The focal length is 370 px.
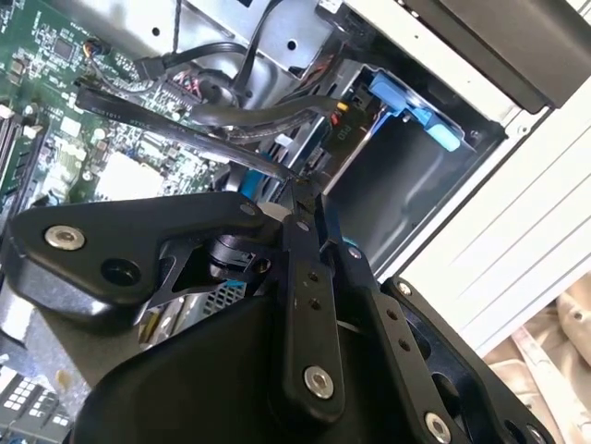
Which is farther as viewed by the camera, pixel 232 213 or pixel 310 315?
pixel 232 213

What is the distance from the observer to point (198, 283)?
100 mm

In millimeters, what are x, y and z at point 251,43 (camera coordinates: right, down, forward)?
(-23, -94, 193)

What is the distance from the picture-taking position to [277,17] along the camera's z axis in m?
0.192

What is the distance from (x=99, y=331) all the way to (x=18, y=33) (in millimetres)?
299

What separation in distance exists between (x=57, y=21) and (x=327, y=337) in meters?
0.305

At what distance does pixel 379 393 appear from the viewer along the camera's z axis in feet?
0.241

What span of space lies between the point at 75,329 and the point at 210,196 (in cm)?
5.0

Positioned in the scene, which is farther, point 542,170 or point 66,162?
point 542,170

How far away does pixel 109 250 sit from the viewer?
71 mm

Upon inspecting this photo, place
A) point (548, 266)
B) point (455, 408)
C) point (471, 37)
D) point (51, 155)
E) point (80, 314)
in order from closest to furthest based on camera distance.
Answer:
point (80, 314) < point (455, 408) < point (471, 37) < point (51, 155) < point (548, 266)

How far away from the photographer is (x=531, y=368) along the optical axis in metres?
0.571

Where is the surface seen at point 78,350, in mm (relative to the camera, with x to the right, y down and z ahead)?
(-37, 22, 62)

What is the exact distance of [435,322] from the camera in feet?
0.341

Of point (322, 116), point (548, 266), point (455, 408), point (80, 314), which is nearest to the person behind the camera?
point (80, 314)

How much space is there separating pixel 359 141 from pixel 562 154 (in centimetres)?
26.5

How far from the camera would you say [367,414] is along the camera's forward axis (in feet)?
0.227

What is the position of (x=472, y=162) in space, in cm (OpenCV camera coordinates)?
(8.2, -2.7, 16.8)

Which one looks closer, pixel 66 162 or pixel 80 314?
pixel 80 314

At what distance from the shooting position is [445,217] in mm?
172

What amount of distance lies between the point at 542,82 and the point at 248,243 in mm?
130

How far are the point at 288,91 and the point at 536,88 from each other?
19.0 cm

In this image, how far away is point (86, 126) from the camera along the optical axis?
29.2cm
